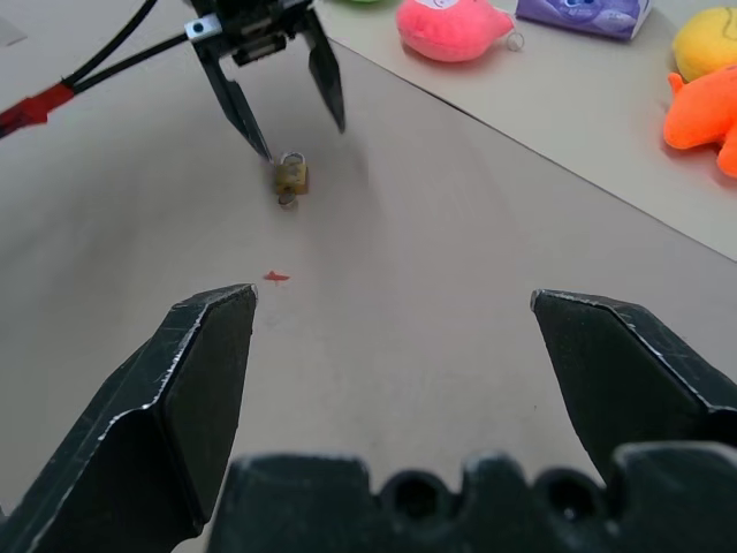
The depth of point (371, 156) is 351 mm.
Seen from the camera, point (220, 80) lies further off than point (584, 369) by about 193 mm.
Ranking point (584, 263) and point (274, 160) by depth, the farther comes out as point (274, 160).
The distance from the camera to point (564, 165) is 342 mm.
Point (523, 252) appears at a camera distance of 292 mm.
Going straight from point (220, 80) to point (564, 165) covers 250 mm.
